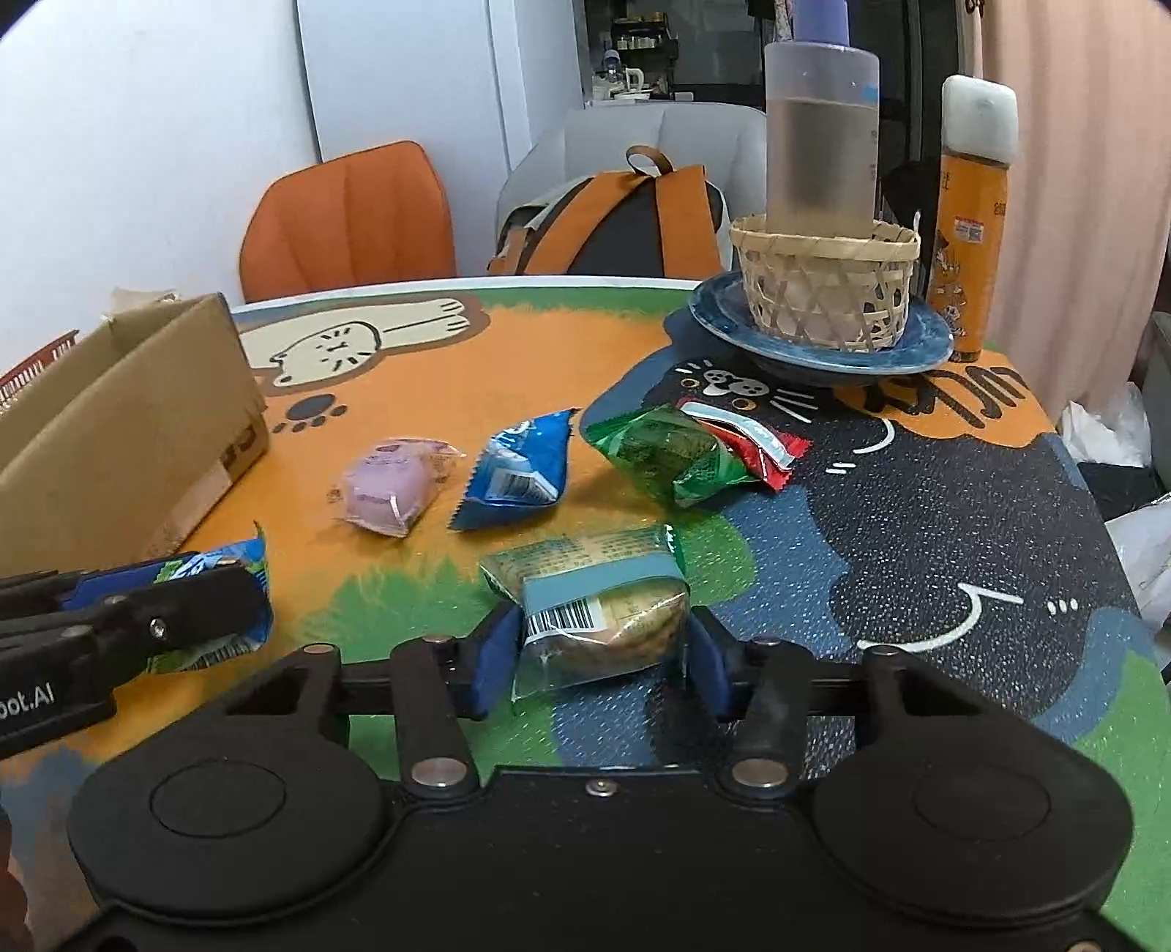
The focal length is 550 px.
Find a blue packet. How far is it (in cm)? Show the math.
Location: (518, 477)
Edge pixels: (497, 433), (532, 514)
Apparent size = √((532 - 497)² + (514 - 433)²) = 88 px
Actual size ≈ 3.5 cm
Distance = focal length × actual size / apparent size = 550 × 3.5 / 88 = 21.9 cm
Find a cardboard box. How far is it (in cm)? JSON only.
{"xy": [132, 434], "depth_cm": 18.3}
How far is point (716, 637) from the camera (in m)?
0.110
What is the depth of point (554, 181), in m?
0.774
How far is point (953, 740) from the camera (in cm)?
5.4
